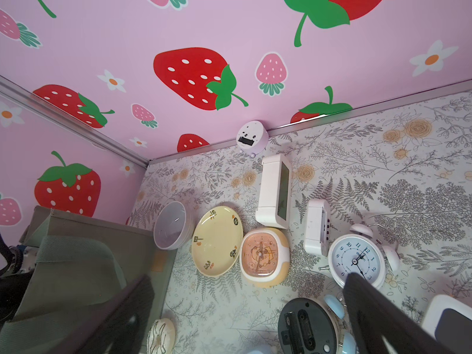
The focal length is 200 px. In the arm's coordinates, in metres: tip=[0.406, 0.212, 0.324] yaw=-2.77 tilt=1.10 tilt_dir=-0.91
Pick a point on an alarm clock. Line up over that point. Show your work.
Alarm clock: pixel (264, 256)
Going straight down, the gripper lands at: (337, 302)
Error right in the image: about -0.120 m
Error up in the image: about 0.072 m
Image right, in the arm's axes = (cos(yaw), sin(yaw)) = (cos(-2.77), sin(-2.77)) = (-0.932, -0.363)
Image up, in the arm's axes = (-sin(yaw), cos(yaw)) = (0.363, -0.932)
Move = error right * image right + error up * image up = -0.120 * (-0.932, -0.363) + 0.072 * (0.363, -0.932) = (0.138, -0.024) m
New position = tip + move = (0.406, 0.212) + (0.138, -0.024) = (0.544, 0.188) m
Distance to move = sqrt(0.138^2 + (-0.024)^2) = 0.140 m
Lined up already (within 0.02 m)? 0.140 >= 0.02, so no
